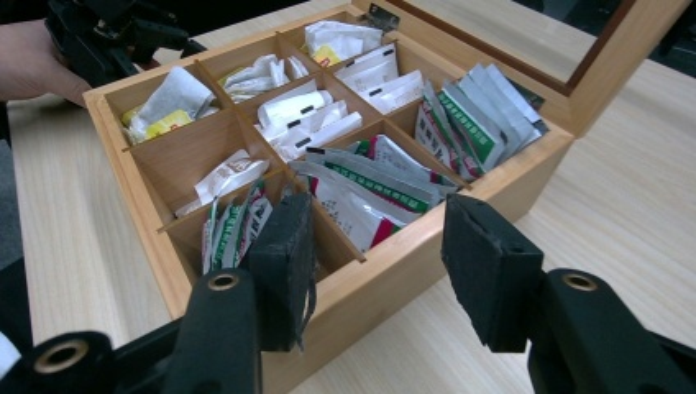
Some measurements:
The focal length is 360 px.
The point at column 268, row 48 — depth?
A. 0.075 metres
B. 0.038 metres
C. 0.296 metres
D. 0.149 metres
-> C.
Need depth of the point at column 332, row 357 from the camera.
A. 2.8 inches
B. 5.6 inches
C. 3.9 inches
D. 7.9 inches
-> D.
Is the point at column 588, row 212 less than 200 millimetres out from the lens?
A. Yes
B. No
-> B.
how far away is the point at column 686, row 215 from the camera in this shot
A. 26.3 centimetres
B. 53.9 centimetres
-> A.
